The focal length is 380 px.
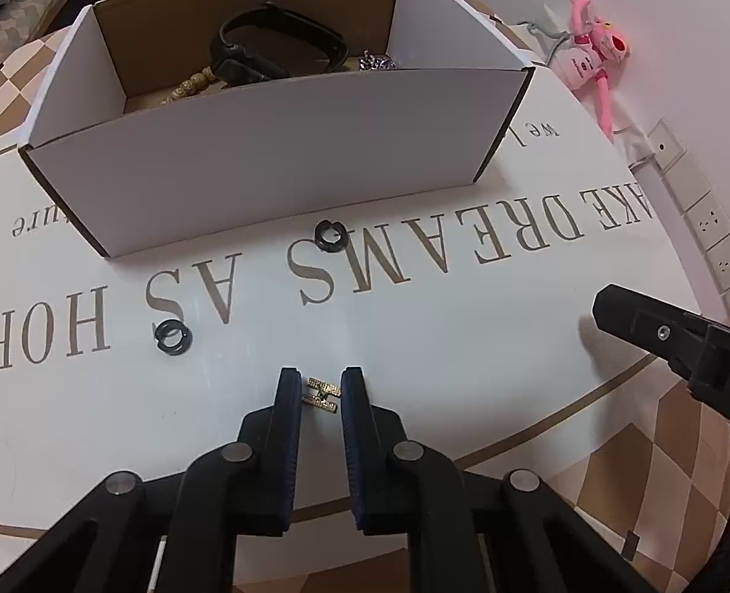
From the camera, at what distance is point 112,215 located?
0.11 meters

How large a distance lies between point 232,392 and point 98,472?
6.3 centimetres

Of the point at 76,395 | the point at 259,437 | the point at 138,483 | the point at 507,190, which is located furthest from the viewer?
the point at 507,190

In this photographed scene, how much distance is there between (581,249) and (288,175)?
0.15m

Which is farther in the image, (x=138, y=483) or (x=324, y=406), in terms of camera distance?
(x=324, y=406)

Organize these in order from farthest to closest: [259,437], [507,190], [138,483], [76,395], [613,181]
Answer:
[613,181]
[507,190]
[76,395]
[259,437]
[138,483]

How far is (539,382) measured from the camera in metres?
0.14

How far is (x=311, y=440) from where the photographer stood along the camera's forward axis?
0.404 feet

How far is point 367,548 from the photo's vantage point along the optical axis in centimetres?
11.1

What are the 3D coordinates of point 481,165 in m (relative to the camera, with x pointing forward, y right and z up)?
(0.164, 0.056, 0.060)

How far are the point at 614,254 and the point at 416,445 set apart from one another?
167mm

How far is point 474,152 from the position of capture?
0.501 ft

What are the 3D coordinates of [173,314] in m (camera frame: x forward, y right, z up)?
(0.132, -0.073, -0.008)

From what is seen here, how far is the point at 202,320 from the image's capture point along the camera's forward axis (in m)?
0.13

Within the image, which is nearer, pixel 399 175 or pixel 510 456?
pixel 510 456

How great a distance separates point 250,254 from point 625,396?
0.602ft

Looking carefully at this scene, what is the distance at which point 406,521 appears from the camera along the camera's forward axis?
0.07 metres

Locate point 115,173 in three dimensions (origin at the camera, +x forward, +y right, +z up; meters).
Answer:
(0.097, -0.079, 0.039)

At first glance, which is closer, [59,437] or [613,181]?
[59,437]

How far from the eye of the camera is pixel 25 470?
9.4cm

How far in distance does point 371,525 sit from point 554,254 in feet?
0.50

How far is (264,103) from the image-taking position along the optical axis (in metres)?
0.10

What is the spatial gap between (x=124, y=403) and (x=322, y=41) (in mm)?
208
